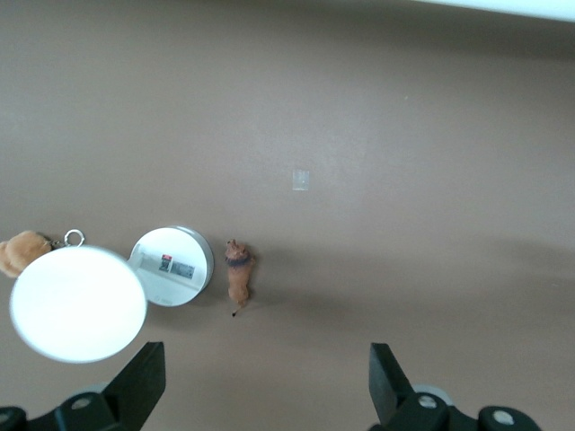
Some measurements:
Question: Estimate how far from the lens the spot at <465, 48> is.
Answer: roughly 0.497 meters

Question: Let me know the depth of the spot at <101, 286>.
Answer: roughly 0.328 meters

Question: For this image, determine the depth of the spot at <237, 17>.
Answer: roughly 0.511 meters

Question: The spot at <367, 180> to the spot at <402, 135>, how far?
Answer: roughly 0.084 meters

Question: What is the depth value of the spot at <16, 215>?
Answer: roughly 0.552 meters

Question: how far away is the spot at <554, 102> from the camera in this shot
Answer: roughly 0.496 meters

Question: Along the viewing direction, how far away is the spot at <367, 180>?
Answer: roughly 0.519 meters

